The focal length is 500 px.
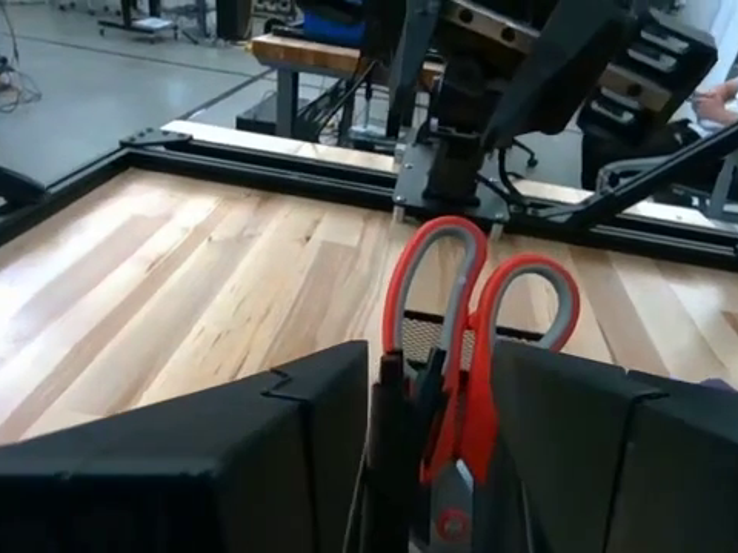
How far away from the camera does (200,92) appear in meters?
3.901

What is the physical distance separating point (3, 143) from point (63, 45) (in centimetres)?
236.7

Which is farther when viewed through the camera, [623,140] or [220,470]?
[623,140]

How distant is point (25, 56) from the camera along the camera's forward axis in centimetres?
411.4

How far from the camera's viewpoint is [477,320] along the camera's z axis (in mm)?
190

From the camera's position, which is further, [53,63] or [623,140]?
[53,63]

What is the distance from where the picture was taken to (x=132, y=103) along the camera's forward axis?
3.529m

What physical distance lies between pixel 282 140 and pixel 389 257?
12.63 inches

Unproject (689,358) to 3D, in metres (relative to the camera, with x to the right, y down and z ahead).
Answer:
(0.257, 0.066, 0.384)

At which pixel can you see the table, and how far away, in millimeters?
[666,315], 436 millimeters

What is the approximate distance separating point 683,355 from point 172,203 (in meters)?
0.487

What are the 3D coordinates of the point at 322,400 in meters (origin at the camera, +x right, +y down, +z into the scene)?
(-0.006, 0.017, 0.070)

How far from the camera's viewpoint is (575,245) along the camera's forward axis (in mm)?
536

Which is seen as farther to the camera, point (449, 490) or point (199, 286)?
point (199, 286)

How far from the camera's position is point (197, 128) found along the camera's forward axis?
2.251 ft

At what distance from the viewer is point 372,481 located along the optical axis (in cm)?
15.6

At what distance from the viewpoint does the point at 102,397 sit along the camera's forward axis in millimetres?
295

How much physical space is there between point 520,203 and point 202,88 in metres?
4.038
